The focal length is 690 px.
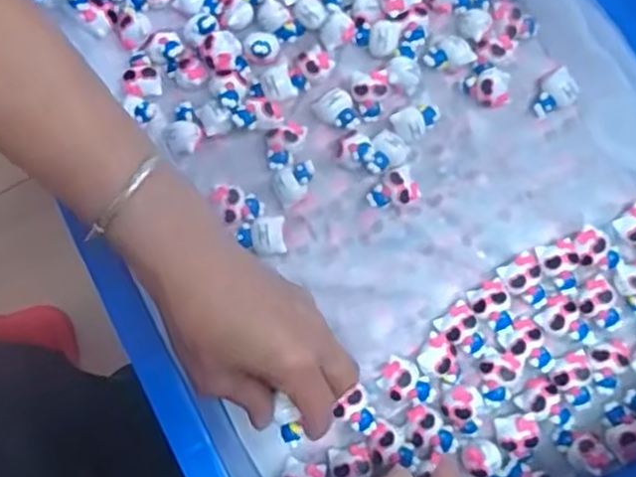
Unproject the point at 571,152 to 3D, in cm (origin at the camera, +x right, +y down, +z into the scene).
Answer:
(17.7, -6.0, 48.0)

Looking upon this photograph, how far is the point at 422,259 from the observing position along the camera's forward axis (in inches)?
18.42

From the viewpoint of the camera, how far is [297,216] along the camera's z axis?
0.47 metres

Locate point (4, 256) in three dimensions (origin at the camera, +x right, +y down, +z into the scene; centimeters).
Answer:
(-45.9, 2.6, 100.2)

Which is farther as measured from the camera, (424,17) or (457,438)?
(424,17)

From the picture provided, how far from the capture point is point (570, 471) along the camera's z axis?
1.454ft

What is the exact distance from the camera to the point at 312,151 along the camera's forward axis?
479 millimetres

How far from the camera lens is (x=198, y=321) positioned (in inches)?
12.83

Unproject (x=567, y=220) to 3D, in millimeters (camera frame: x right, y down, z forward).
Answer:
(171, -13, 471)

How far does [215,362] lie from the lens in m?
0.34

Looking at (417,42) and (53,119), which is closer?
(53,119)

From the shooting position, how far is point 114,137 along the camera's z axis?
1.028 feet

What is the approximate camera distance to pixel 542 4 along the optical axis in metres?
0.49

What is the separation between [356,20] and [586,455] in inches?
12.72

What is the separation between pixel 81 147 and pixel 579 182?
334 mm

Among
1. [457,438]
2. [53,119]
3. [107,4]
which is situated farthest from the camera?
[107,4]

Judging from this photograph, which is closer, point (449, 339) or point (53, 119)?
point (53, 119)

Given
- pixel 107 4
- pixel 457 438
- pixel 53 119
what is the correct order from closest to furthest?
pixel 53 119
pixel 457 438
pixel 107 4

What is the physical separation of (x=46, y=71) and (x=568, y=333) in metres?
0.35

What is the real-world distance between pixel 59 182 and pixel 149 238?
0.157ft

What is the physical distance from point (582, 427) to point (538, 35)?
10.66 inches

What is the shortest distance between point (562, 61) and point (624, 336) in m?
0.19

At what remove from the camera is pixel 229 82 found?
1.523 feet
